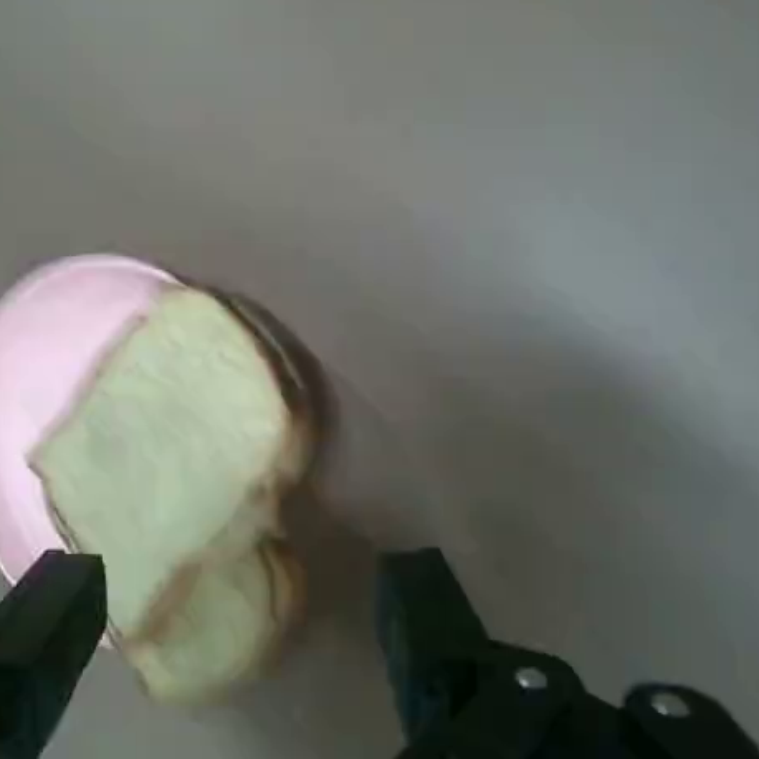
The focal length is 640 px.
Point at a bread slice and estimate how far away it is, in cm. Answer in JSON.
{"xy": [154, 470], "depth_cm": 29.4}
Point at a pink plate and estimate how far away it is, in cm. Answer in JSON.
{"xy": [66, 313], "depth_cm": 34.4}
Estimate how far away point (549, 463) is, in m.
0.27
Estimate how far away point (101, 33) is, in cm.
34.7
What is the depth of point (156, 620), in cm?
29.0
